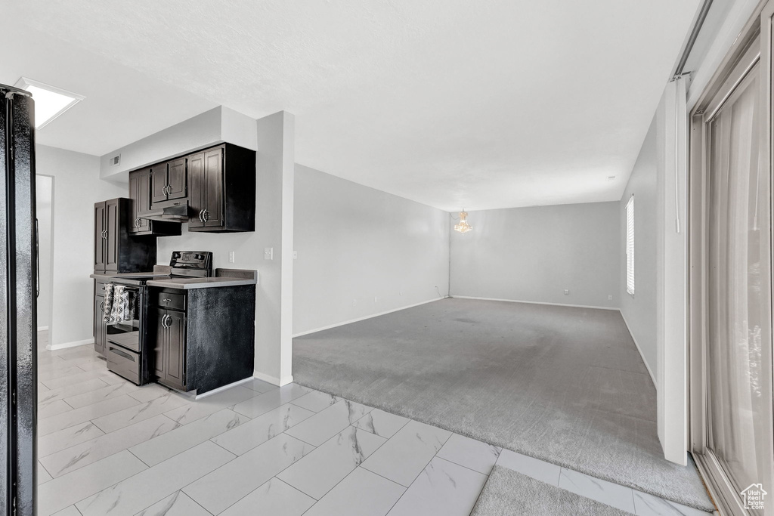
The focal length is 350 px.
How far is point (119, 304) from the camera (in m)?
3.105
